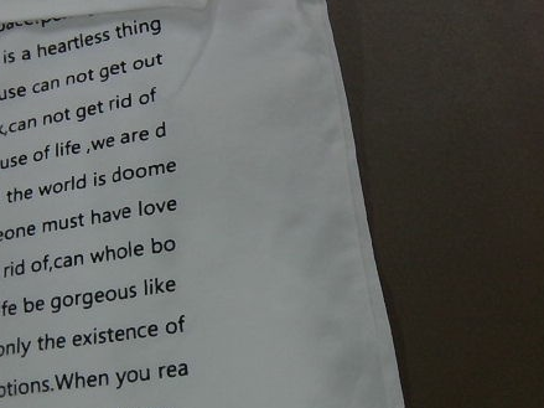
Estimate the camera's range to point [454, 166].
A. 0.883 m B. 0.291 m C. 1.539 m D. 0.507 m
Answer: B
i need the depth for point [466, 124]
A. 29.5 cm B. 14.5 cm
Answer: A
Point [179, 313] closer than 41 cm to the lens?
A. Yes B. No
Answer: A
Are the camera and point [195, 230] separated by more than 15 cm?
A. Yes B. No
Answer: A
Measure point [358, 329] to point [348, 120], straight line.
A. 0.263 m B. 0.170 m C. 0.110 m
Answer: C
